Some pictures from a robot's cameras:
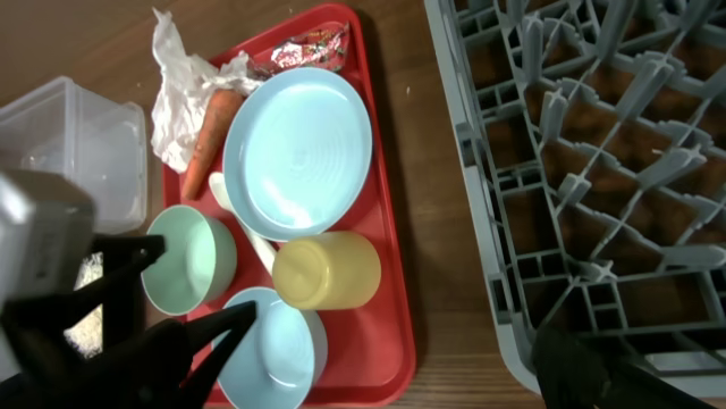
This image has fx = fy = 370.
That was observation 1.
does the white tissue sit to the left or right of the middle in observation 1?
left
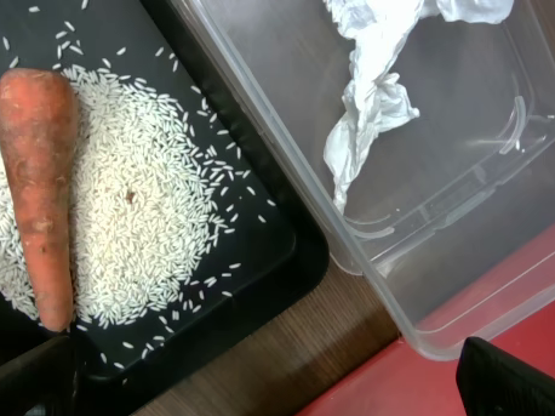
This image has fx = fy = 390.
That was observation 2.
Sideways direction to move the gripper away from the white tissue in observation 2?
left
